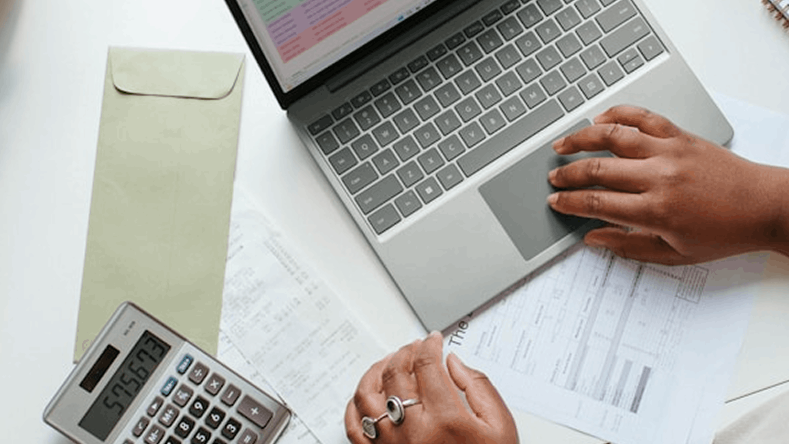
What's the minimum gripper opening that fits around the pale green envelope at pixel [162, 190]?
Around 0.109m
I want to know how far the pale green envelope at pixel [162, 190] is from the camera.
Around 0.950m
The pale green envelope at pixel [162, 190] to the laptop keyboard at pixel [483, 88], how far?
Around 0.262m
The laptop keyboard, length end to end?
Around 0.270m
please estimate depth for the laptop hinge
Around 0.978m
